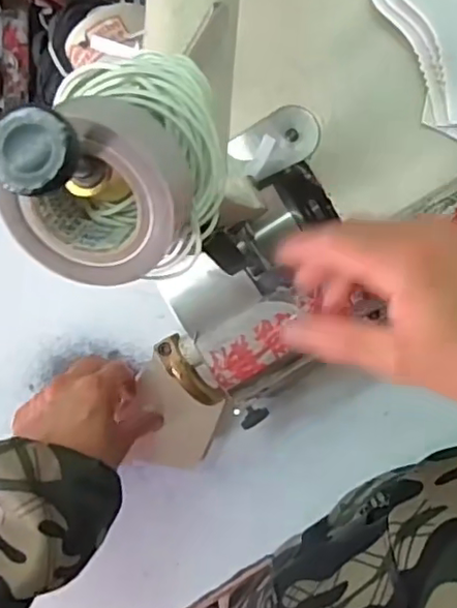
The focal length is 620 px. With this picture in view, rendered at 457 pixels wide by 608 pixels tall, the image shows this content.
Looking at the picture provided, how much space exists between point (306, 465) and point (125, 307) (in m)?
0.21

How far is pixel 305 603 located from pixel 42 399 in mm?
227

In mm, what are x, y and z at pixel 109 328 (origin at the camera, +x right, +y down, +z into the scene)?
(-102, 20, 565)

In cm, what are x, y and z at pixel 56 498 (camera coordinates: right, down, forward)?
(-10.4, 11.9, 41.1)

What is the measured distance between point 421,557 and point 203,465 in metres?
0.27

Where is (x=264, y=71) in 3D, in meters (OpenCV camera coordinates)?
(0.022, -0.141, 0.366)

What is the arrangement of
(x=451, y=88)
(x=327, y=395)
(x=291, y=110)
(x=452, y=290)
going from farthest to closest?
(x=327, y=395) > (x=291, y=110) > (x=451, y=88) > (x=452, y=290)

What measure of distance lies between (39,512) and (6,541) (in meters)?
0.03

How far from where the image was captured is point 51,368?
0.58m

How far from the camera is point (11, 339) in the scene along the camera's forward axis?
585 millimetres

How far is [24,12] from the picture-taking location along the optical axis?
544mm

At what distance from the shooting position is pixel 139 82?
0.20 meters

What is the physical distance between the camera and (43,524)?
0.40m

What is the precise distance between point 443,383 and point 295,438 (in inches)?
11.09

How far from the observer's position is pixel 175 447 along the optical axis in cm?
53.5

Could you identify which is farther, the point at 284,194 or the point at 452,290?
the point at 284,194

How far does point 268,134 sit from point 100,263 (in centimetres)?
20.3

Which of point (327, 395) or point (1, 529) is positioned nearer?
point (1, 529)

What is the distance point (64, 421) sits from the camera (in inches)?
17.63

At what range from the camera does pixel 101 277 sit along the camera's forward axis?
19.9 centimetres

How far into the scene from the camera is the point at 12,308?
58.3 centimetres

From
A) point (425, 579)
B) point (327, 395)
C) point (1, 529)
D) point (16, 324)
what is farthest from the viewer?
point (16, 324)
